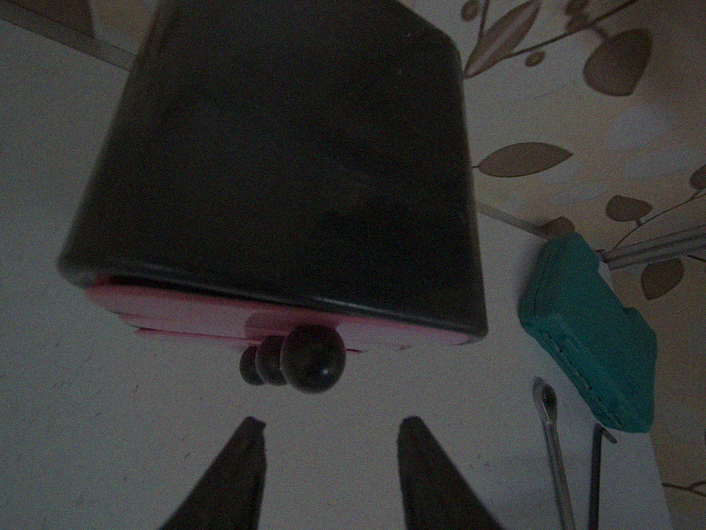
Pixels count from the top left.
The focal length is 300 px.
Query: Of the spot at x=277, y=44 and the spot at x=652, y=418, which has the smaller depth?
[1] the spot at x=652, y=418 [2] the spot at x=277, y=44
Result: 2
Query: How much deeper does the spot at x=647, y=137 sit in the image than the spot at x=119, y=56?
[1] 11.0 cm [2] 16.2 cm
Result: 1
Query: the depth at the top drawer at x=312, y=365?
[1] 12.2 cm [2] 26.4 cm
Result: 1
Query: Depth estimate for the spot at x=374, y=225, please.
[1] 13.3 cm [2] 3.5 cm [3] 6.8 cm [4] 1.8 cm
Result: 1
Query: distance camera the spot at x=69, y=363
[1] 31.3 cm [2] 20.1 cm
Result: 2
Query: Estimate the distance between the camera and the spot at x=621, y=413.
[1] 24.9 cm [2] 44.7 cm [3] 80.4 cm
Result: 2
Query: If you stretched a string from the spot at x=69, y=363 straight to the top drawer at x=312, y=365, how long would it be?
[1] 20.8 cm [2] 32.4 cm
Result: 1
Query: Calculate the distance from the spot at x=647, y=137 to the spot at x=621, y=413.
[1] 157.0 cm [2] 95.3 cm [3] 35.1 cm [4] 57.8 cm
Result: 3
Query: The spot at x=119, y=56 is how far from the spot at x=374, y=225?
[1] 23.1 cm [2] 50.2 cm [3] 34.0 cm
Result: 3
